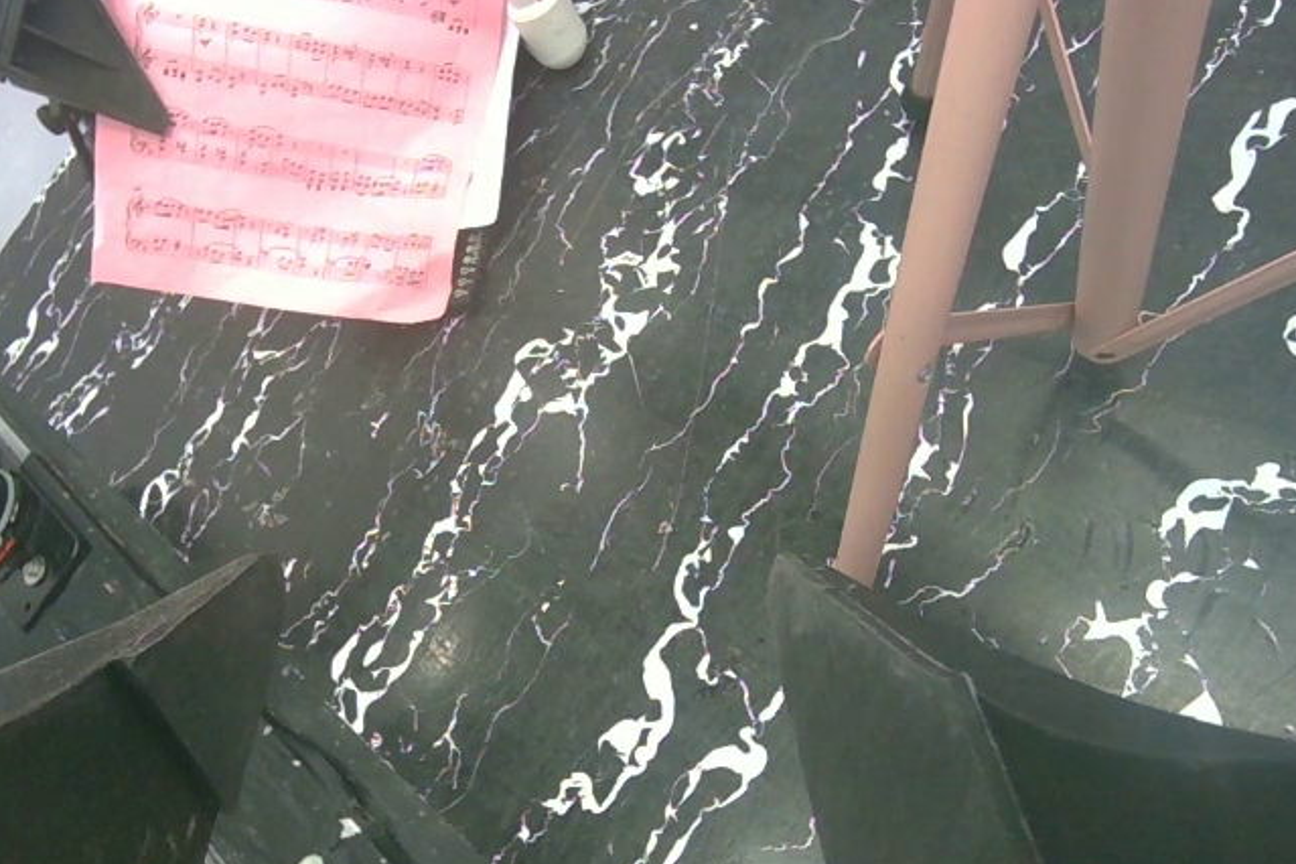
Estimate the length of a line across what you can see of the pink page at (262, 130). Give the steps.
Actual size ≈ 20.4 cm
Endpoints: (97, 119), (476, 145)
Size in the image = sqrt((476 - 97)^2 + (145 - 119)^2) = 380 px
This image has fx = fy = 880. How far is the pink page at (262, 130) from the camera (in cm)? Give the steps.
Depth = focal length * actual size / size in the image = 880 * 20.4 / 380 = 47.2 cm
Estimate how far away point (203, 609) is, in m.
0.115
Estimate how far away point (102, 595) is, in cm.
55.4
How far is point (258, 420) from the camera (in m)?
0.539
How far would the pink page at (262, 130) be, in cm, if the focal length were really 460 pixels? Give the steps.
Depth = focal length * actual size / size in the image = 460 * 20.4 / 380 = 24.7 cm
